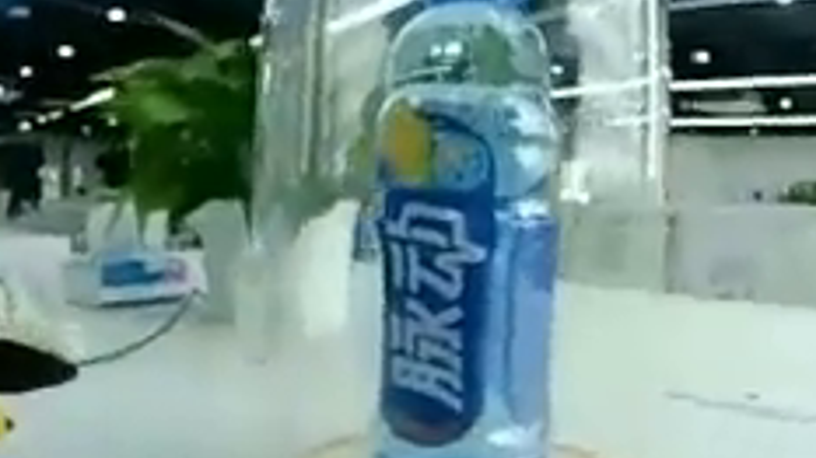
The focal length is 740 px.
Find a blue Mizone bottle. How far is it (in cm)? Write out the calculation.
Position in the image: (467, 124)
Opposite edges: (379, 223), (555, 223)
Apparent span = 555 - 379 = 176 px
Actual span ≈ 6.0 cm
Depth = focal length × actual span / apparent span = 740 × 6.0 / 176 = 25.2 cm
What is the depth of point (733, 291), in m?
1.200
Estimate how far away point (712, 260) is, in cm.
124.0
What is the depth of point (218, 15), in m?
4.850
